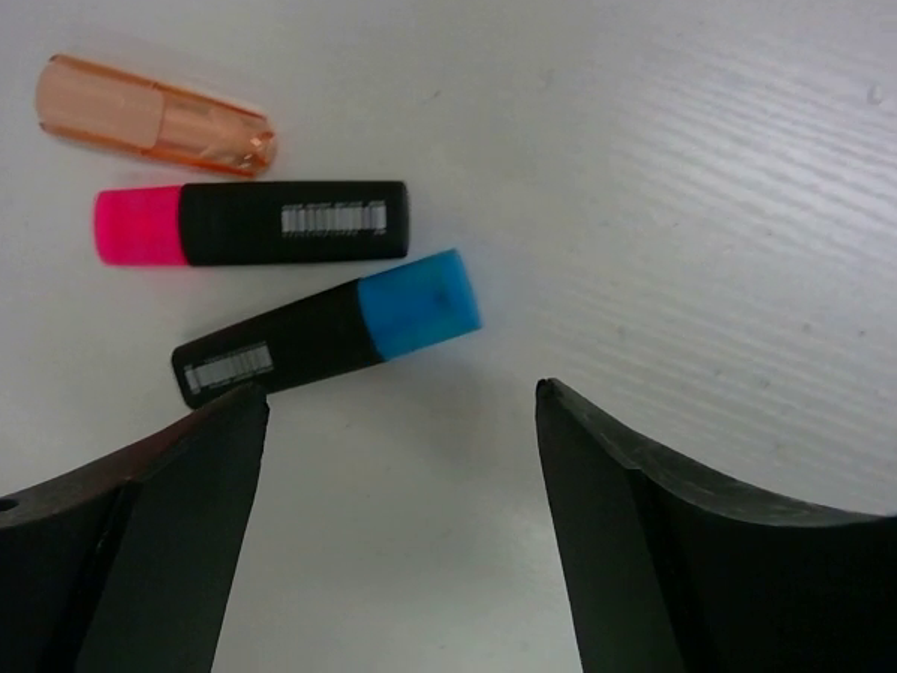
Suppose the blue highlighter located at x=331, y=326 stays put and the translucent orange cap located at x=156, y=114 gets nudged toward it. Seen from the camera, does the translucent orange cap located at x=156, y=114 slide left or right?
=> Right
If the image were spun a whole turn in its own plane, would the translucent orange cap located at x=156, y=114 lie to the left or right of the blue highlighter located at x=331, y=326?
=> Left
Which way should the wrist camera pan, left or right, to push the pink highlighter located at x=253, y=224 out of the image soonest?
=> Right
Sweeping upward from the bottom border of the picture, would the pink highlighter located at x=253, y=224 be reached before the blue highlighter located at x=331, y=326?
=> No
